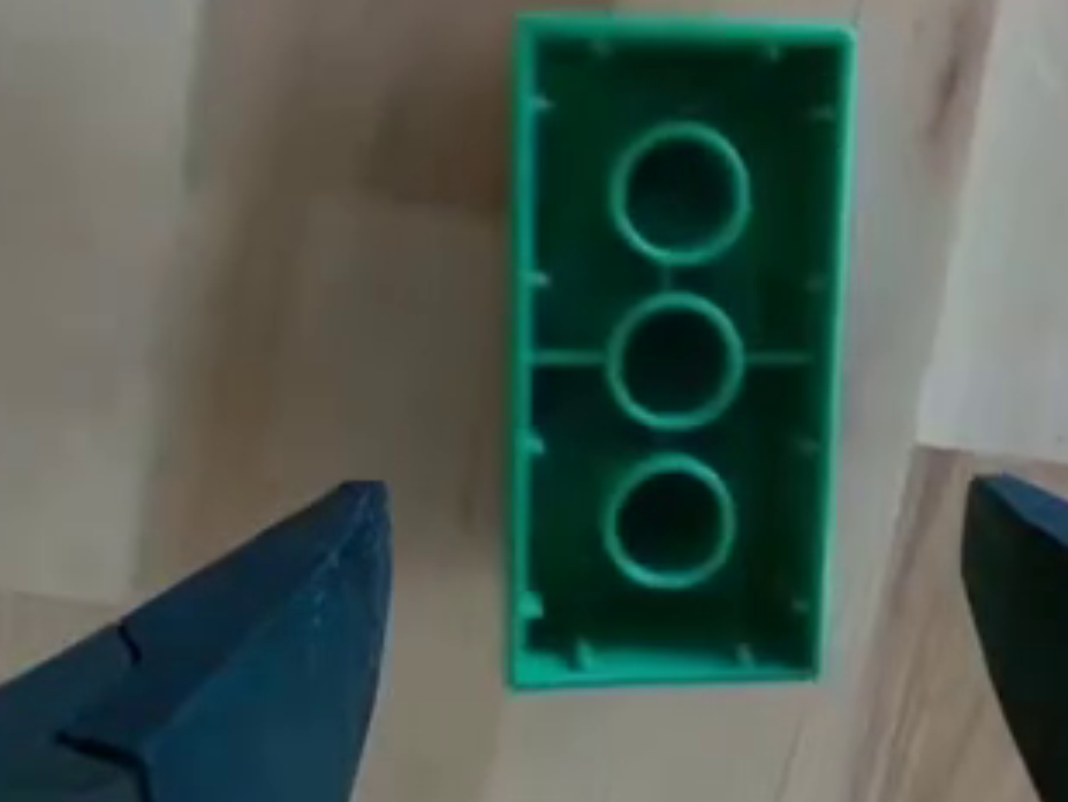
Q: Give me the width of the green block located at (x=679, y=108), please. Answer in inches. Leave out the unit.
A: 1.2
Q: Actual length of the green block located at (x=679, y=108), please. Answer in inches. Leave out the unit.
A: 2.5
Q: What distance separates the green block located at (x=679, y=108) from the camera? Answer in inches. Leave out the unit.
A: 4.2
